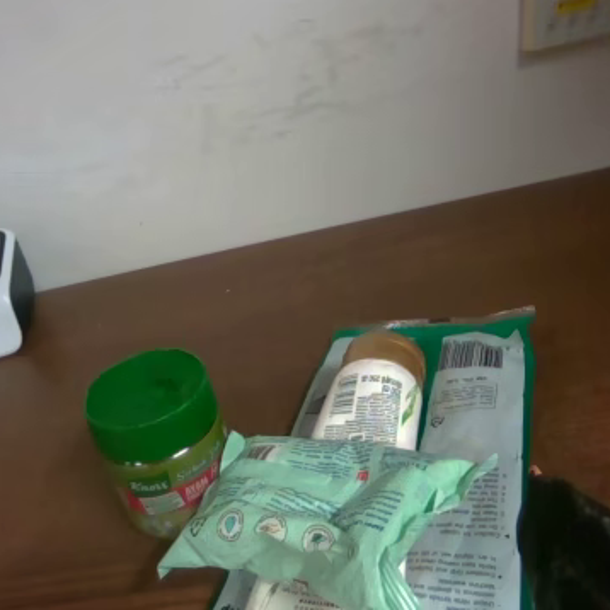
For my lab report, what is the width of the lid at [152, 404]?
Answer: 6.1 centimetres
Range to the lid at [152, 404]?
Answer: 26.9 centimetres
